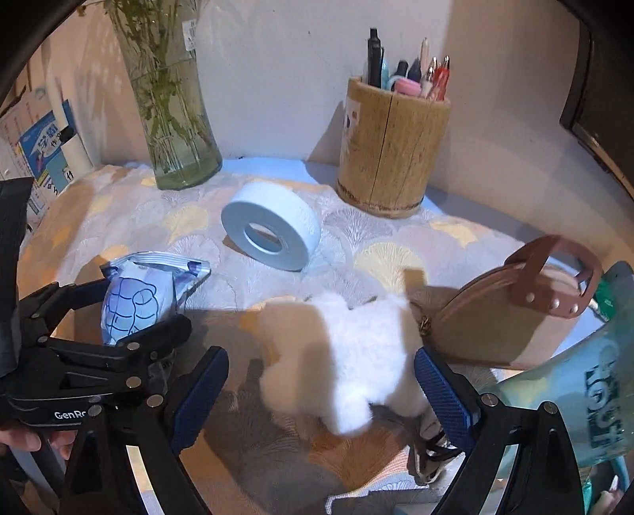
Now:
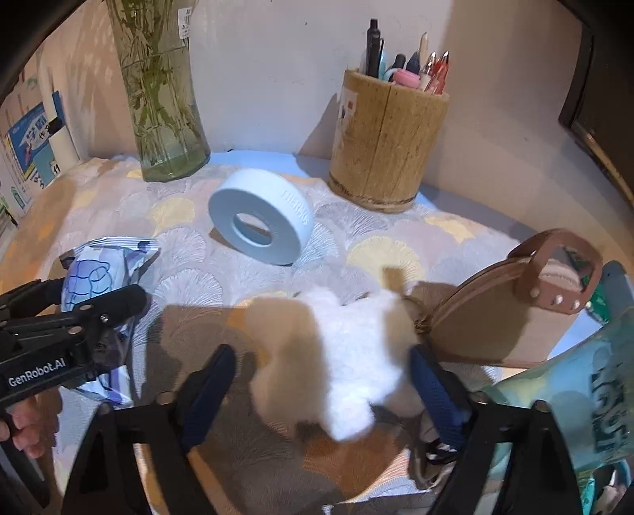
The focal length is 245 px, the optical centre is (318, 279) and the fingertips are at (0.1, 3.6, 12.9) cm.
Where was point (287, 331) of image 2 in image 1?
[296, 333]
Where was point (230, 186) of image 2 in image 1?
[241, 199]
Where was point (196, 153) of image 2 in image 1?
[208, 161]
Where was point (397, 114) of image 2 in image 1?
[399, 122]
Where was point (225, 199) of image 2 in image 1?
[236, 211]
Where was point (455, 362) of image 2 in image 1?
[458, 364]
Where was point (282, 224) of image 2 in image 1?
[291, 234]
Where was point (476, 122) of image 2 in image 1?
[481, 125]
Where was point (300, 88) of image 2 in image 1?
[307, 97]
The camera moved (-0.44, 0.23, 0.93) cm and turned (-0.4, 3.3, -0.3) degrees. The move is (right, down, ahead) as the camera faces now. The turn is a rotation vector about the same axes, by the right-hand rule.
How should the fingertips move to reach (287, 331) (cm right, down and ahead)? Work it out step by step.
Match in image 1: (296, 333)
Lens distortion: small
Without the rotation = (296, 333) rotated by (0.4, -3.3, 0.3) degrees = (281, 331)
Parallax in x = 281 - 287 = -6 px, too small to triangulate
Depth ≈ 12.1 cm
Right of the camera = (x - centre x) × depth / focal length = (287 - 318) × 12.1 / 245 = -1.5 cm
Down from the camera = (y - centre y) × depth / focal length = (331 - 279) × 12.1 / 245 = 2.6 cm
Offset = (right, down, depth) - fingertips = (-1.5, 2.6, 12.1) - (0.1, 3.6, 12.9) = (-1.6, -1.0, -0.8) cm
If I closed now, would that point be between the fingertips? maybe
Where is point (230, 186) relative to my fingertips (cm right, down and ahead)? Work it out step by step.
Match in image 1: (241, 199)
Lens distortion: too large to triangulate
Depth ≈ 11.8 cm
Right of the camera ≈ -4.7 cm
Down from the camera ≈ -5.0 cm
Offset = (right, down, depth) - fingertips = (-4.7, -5.0, 11.8) - (0.1, 3.6, 12.9) = (-4.8, -8.6, -1.1) cm
If I closed now, would that point be between the fingertips? no
